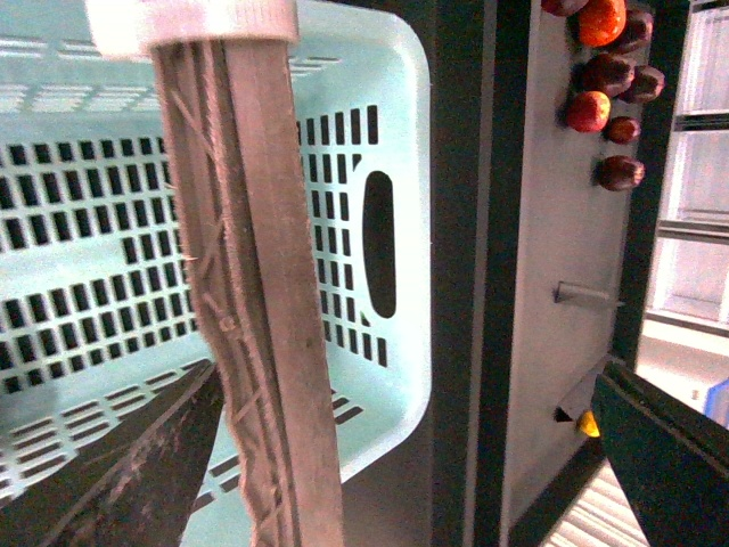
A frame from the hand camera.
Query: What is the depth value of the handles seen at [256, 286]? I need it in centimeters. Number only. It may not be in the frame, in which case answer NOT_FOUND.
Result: 9.7
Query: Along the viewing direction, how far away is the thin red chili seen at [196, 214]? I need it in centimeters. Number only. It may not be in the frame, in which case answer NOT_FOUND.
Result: NOT_FOUND
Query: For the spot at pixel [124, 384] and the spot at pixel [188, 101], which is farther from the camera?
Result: spot at pixel [124, 384]
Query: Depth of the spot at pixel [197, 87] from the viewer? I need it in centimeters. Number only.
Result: 8.6
